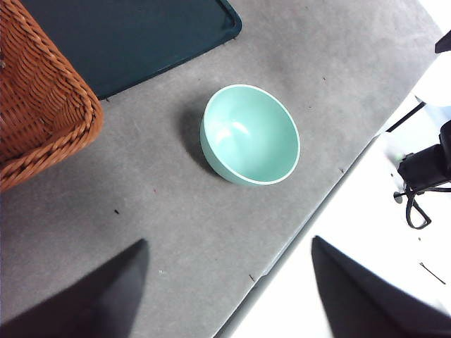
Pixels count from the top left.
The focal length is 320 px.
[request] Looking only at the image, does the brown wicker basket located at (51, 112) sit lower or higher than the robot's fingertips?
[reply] higher
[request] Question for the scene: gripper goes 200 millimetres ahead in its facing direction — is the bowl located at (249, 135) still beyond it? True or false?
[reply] true
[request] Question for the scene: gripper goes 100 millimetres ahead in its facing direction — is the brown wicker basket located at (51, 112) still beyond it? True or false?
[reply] true
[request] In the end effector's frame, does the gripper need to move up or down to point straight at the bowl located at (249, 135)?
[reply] down
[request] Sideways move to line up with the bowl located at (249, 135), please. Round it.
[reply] 1 inch right
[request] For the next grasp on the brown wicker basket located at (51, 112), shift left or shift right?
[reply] left
